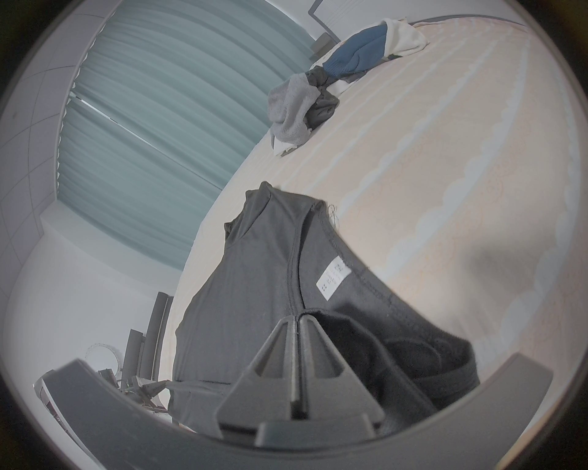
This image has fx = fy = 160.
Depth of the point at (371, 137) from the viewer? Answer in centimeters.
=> The depth is 16.8 centimeters.
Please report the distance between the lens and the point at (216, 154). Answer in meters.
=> Roughly 1.394 meters from the viewpoint.
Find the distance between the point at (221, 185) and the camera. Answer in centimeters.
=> I'd say 160.1 centimeters.
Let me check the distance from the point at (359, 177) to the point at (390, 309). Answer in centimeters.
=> 13.0 centimeters or so.
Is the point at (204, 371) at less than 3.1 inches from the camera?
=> no
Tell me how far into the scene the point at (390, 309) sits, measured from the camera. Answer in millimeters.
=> Roughly 82 millimeters from the viewpoint.
